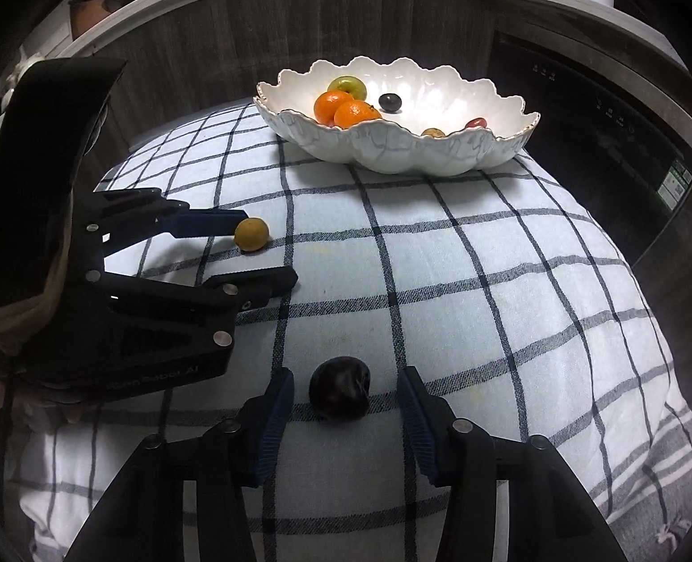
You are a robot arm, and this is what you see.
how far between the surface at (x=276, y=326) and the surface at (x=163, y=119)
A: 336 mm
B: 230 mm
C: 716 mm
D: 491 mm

C

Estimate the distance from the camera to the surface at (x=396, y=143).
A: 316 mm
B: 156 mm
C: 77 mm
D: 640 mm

B

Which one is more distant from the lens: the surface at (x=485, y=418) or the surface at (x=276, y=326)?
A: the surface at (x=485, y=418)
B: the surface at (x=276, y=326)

B

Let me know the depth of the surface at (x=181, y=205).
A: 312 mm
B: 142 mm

B

